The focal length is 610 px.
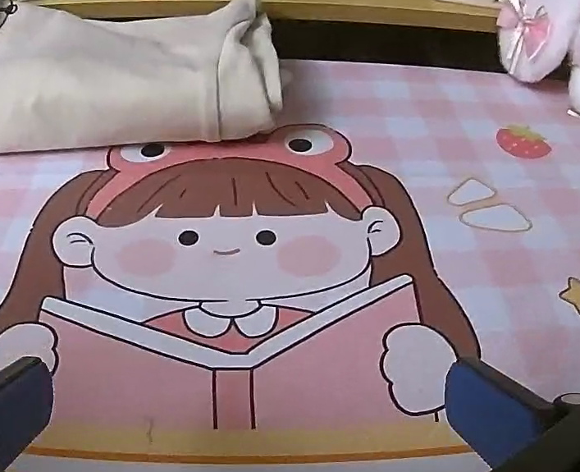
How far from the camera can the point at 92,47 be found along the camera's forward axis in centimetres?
35.1

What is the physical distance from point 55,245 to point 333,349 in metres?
0.140

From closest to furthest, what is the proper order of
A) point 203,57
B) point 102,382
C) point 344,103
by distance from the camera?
1. point 102,382
2. point 203,57
3. point 344,103

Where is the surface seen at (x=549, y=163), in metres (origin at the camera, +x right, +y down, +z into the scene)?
(0.161, -0.043, 0.353)

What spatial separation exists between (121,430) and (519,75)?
370 millimetres

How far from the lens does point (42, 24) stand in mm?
393

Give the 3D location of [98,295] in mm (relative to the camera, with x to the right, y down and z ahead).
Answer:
(-82, 26, 254)

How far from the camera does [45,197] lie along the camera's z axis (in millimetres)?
306

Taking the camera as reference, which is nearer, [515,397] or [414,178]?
[515,397]

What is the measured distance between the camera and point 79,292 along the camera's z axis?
0.835ft

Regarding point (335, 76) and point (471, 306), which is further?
point (335, 76)

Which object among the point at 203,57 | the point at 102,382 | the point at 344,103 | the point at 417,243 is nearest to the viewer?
the point at 102,382

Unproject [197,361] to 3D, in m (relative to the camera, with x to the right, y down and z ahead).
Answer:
(-0.035, 0.048, 0.230)

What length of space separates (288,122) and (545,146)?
167 millimetres

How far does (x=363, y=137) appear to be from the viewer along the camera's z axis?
365mm

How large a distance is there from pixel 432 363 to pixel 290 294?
0.067 metres

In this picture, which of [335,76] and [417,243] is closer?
[417,243]

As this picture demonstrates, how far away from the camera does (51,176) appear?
321 millimetres

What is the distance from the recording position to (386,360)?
235mm

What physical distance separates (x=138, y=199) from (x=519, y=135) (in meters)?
0.245

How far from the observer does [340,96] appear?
0.405 metres

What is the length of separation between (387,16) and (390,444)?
1.140 ft

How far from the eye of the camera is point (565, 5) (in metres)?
0.377
